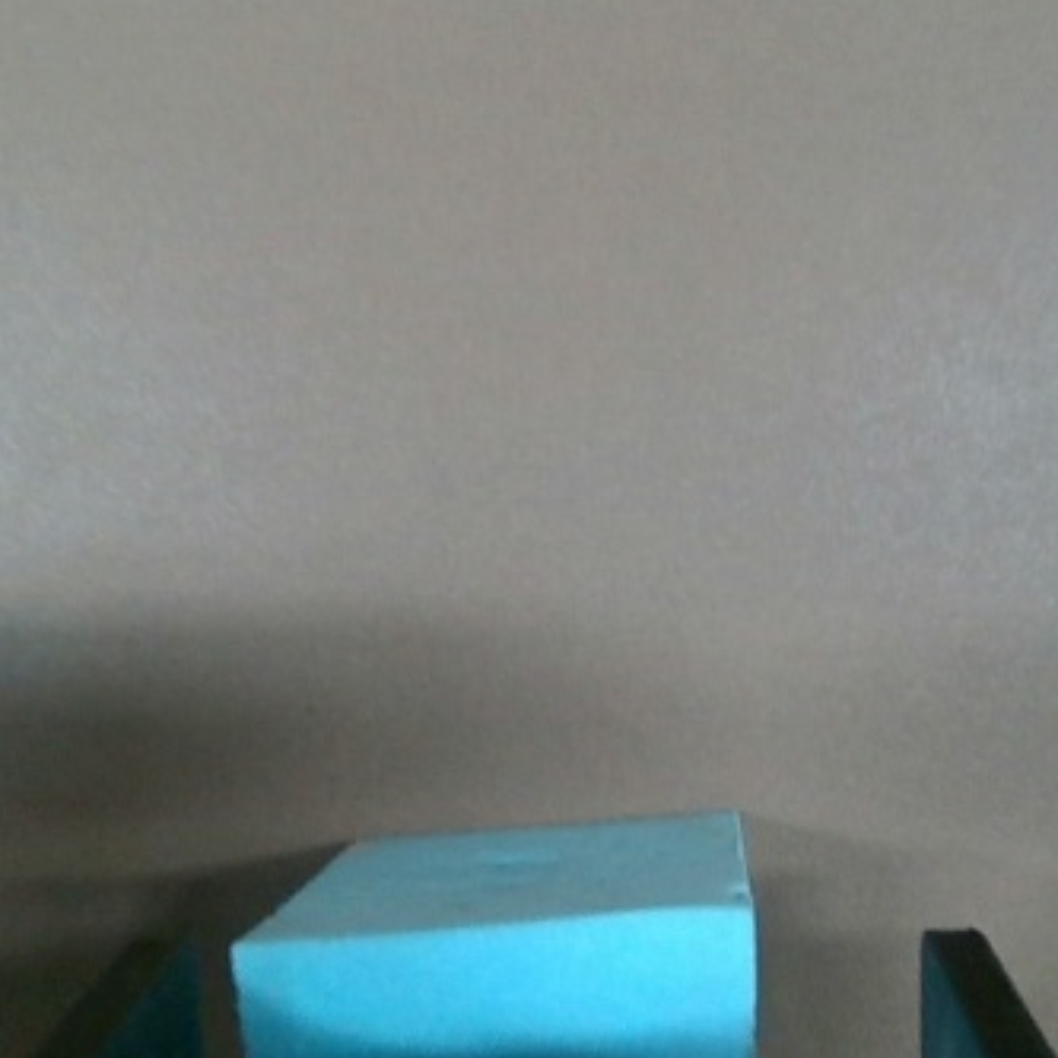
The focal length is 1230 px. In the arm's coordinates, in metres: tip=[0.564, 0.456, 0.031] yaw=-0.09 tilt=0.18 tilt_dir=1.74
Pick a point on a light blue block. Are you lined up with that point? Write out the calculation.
Light blue block: at (500, 1037)
Where the gripper would land: (561, 947)
Error right in the image: about -0.004 m
Error up in the image: about -0.001 m
Image right, in the arm's axes = (cos(yaw), sin(yaw)) = (cos(-0.09), sin(-0.09)) = (0.996, -0.090)
Image up, in the arm's axes = (-sin(yaw), cos(yaw)) = (0.090, 0.996)
Move = error right * image right + error up * image up = -0.004 * (0.996, -0.090) + (-0.001) * (0.090, 0.996) = (-0.004, -0.001) m
New position = tip + move = (0.564, 0.456) + (-0.004, -0.001) = (0.560, 0.455) m
Length of the move = sqrt((-0.004)^2 + (-0.001)^2) = 0.004 m
Lined up (within 0.02 m)? 0.004 < 0.02, so yes
